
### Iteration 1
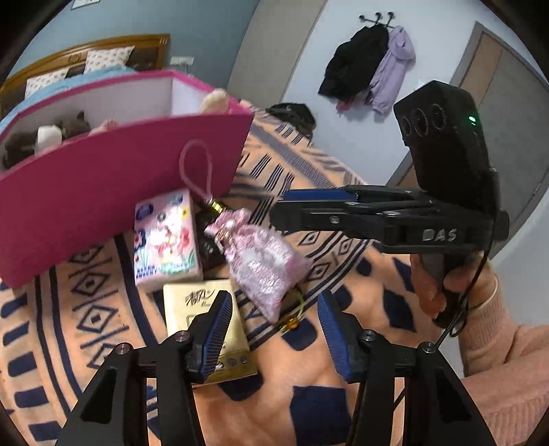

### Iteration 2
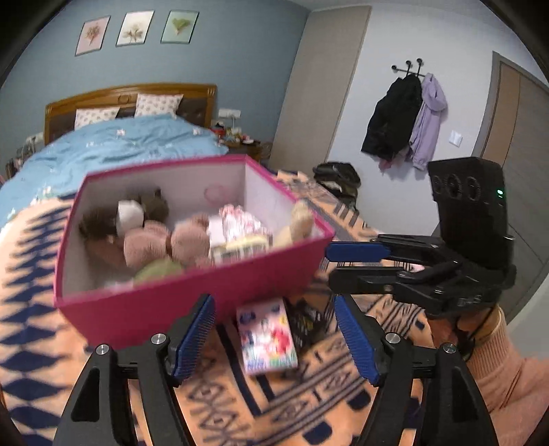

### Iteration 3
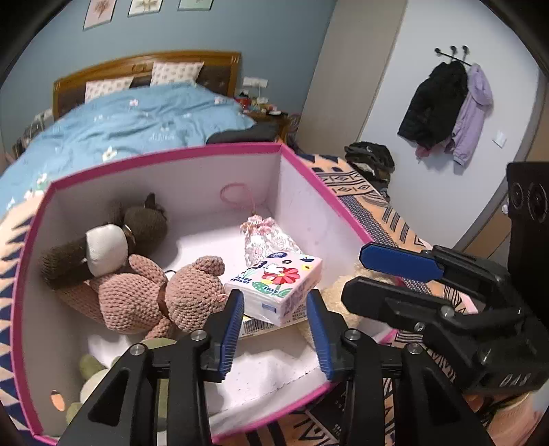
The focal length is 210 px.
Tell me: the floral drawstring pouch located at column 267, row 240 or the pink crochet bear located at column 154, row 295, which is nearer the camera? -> The pink crochet bear
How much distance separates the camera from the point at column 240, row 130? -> 66.4 cm
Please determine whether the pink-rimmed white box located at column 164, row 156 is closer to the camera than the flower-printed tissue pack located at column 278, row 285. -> No
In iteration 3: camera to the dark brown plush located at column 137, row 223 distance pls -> 18.1 cm
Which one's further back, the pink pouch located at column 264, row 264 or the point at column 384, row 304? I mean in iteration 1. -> The point at column 384, row 304
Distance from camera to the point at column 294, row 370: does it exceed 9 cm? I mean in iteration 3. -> Yes
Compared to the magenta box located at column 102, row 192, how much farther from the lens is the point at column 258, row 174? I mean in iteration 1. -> 17.8 cm
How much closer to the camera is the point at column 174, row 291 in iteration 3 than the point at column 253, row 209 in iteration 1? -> 10.3 cm
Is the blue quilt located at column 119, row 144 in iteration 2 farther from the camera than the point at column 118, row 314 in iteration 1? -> Yes
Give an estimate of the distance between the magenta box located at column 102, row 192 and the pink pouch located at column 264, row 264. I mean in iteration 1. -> 14.2 cm
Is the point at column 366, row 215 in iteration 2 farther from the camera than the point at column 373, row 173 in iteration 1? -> Yes
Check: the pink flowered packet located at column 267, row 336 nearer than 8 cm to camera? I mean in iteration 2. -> No
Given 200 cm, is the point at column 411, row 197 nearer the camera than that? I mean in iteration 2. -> Yes
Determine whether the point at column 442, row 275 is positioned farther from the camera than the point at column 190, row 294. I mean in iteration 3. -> No
